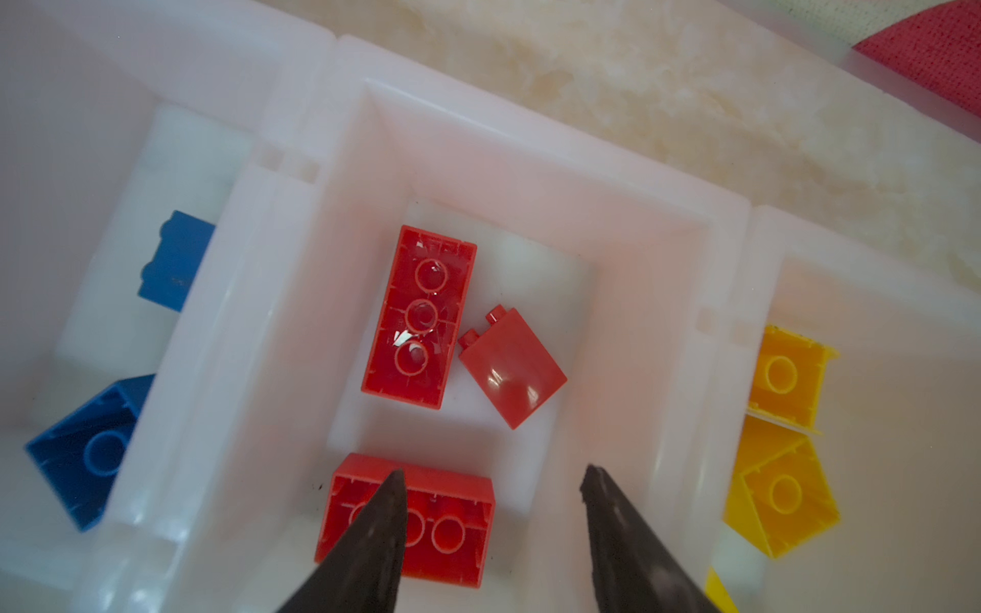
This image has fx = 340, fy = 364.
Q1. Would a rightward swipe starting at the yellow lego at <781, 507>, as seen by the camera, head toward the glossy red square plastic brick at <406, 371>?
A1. no

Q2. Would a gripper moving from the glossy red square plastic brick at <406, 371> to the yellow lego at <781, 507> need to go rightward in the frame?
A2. yes

